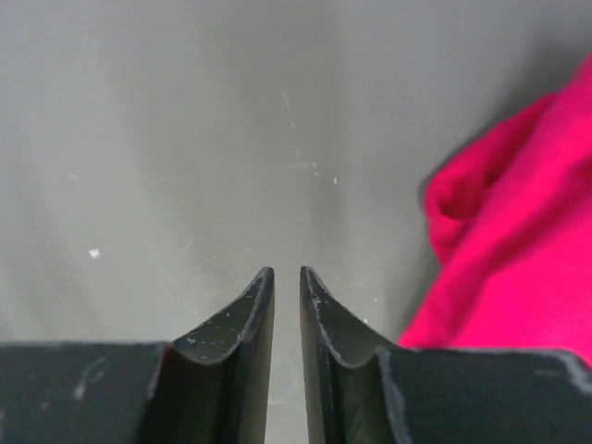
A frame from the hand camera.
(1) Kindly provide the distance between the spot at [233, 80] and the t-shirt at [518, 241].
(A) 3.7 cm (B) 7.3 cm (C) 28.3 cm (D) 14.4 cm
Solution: (D) 14.4 cm
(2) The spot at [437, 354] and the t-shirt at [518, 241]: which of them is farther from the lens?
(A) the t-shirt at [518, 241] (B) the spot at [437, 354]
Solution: (A) the t-shirt at [518, 241]
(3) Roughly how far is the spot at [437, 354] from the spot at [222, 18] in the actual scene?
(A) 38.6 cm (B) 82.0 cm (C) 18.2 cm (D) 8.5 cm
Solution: (C) 18.2 cm
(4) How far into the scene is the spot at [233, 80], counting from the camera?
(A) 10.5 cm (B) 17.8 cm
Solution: (B) 17.8 cm
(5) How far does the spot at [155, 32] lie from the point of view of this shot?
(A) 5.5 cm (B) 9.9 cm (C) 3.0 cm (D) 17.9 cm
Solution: (D) 17.9 cm
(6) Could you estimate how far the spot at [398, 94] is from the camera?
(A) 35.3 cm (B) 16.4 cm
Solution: (B) 16.4 cm
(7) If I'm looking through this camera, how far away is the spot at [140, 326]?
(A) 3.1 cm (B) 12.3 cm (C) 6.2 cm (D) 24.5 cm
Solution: (D) 24.5 cm
